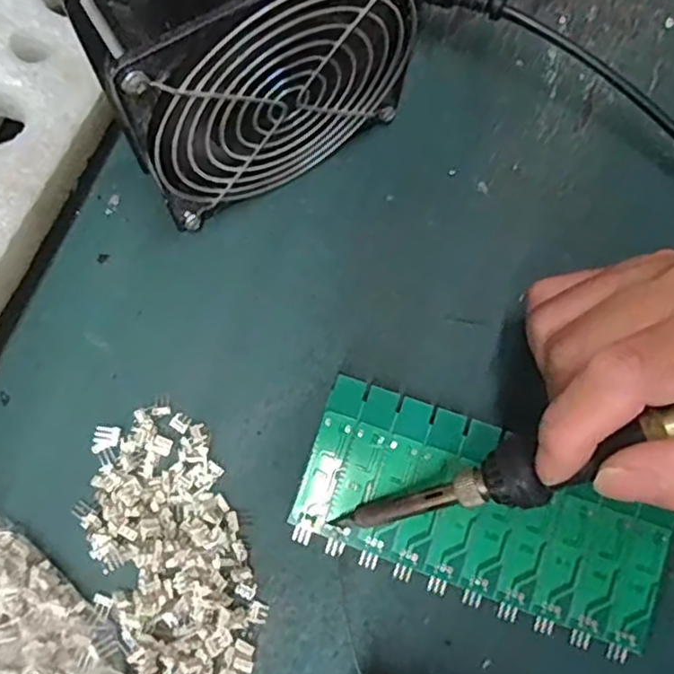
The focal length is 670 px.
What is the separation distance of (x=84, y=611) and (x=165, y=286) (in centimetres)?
13.7

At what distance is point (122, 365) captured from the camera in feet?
0.946

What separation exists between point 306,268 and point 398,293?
4.2 cm

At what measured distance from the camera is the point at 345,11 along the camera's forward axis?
22.7cm

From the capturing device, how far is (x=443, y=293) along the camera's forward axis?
11.97 inches

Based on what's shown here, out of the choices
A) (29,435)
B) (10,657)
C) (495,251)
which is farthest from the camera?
(495,251)

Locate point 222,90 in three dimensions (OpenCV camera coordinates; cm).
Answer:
(-3.9, -8.4, 22.4)

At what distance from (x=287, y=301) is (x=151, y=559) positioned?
12.1 cm

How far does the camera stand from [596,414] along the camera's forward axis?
20.0cm

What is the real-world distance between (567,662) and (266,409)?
0.151 metres

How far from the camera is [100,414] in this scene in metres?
0.282

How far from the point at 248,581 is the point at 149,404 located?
8.3 cm

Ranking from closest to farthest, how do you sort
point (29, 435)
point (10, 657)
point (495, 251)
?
point (10, 657) → point (29, 435) → point (495, 251)

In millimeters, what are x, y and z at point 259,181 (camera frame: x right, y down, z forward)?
(-34, -68, 292)

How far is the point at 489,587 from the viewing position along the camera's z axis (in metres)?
0.270

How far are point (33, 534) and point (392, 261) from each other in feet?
0.632

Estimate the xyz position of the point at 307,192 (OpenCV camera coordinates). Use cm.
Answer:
(-1.4, -6.7, 31.1)

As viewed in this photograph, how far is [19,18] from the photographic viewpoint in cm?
26.6

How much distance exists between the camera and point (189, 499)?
27.1cm

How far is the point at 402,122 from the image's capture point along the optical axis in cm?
32.1

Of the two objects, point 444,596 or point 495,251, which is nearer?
point 444,596

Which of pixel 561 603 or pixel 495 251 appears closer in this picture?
pixel 561 603
